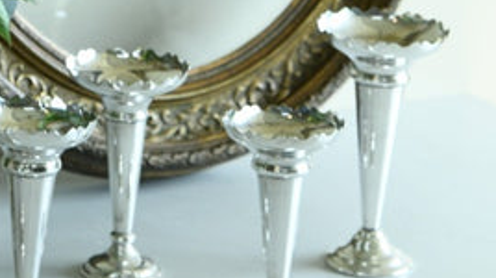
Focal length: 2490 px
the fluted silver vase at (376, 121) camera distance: 1.57 meters
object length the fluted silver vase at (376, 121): 0.17 meters
